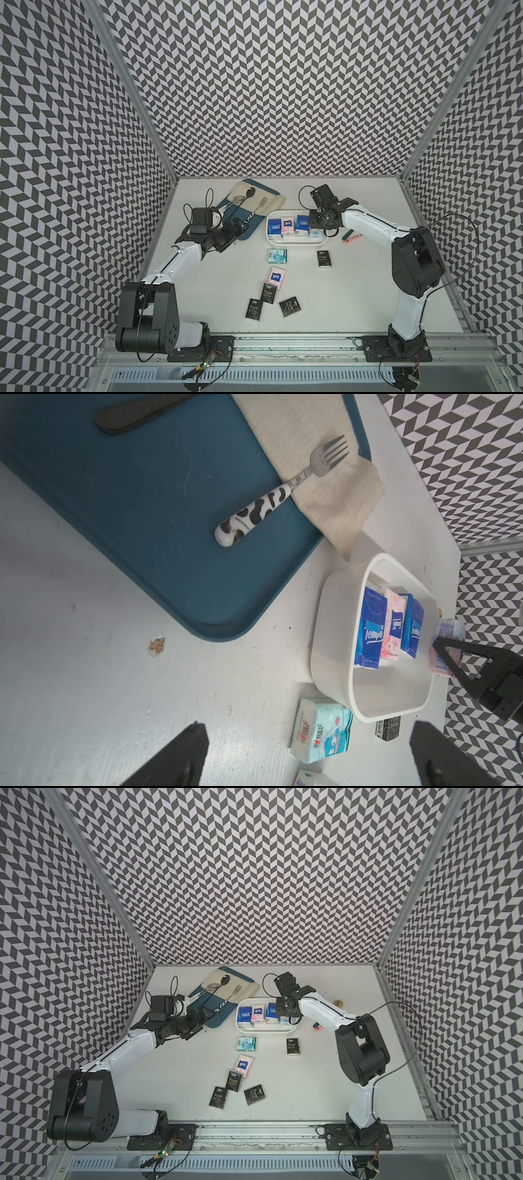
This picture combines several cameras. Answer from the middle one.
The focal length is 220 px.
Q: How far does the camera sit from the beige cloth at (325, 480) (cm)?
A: 23.9 cm.
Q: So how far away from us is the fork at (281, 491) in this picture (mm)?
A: 201 mm.
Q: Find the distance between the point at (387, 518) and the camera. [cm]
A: 36.4 cm.
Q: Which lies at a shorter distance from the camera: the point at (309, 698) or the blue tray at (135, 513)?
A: The blue tray at (135, 513).
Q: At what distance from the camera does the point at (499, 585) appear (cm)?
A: 59.0 cm.
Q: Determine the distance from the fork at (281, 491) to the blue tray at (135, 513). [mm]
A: 114 mm.
